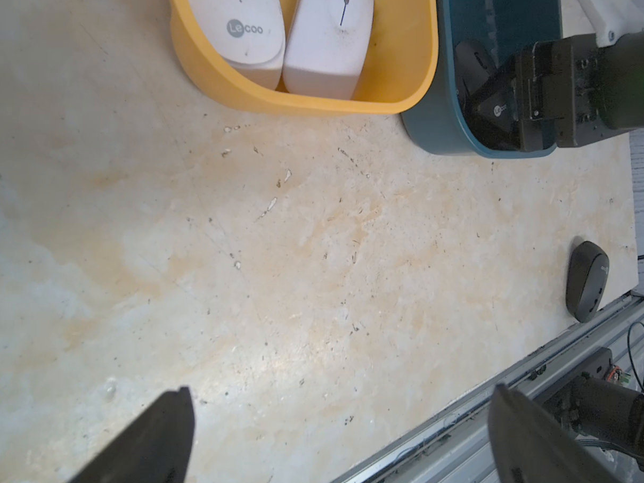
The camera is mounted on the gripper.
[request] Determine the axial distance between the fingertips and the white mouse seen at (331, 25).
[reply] I'd say 191mm.
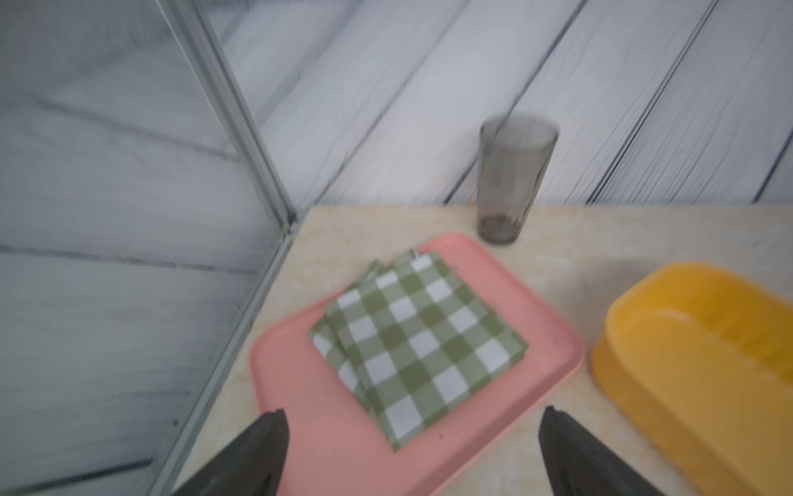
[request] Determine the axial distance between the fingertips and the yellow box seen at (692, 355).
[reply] I'd say 135mm.
